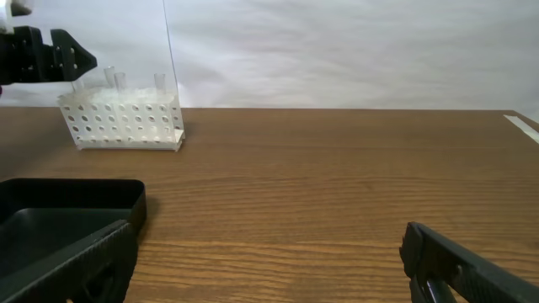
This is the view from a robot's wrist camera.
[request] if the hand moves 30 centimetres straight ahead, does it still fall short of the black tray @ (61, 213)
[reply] Nope.
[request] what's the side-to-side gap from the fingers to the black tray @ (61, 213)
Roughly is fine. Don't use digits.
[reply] Left twenty-seven centimetres.
